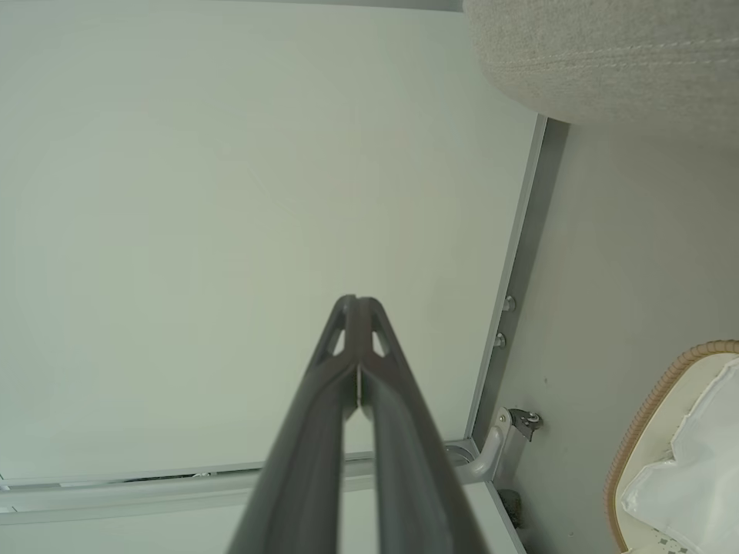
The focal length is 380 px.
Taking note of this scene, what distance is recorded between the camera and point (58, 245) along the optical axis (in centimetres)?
58.8

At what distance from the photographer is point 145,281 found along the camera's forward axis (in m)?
0.640

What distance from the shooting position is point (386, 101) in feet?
1.955

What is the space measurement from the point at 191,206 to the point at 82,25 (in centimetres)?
27.1

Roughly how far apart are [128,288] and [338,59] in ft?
1.684

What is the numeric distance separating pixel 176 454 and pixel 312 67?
0.835m

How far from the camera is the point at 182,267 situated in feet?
2.108

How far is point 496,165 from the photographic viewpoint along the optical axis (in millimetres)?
657

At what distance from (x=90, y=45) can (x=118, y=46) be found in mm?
37

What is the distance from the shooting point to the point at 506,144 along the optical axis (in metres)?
0.647

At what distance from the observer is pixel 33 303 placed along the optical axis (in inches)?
24.20

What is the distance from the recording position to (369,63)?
1.884ft

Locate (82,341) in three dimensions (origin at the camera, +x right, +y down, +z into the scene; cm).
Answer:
(-54.0, 12.0, 66.1)

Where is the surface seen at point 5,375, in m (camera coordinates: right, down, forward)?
(-0.712, 0.191, 0.658)

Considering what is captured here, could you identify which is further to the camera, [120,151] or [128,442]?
[128,442]

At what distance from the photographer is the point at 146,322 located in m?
0.671

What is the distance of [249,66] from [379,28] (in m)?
0.194

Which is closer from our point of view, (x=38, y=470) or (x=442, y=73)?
(x=442, y=73)

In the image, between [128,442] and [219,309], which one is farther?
[128,442]

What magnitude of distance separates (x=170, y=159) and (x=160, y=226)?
0.361ft

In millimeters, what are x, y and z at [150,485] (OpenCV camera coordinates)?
(-512, 488, 803)
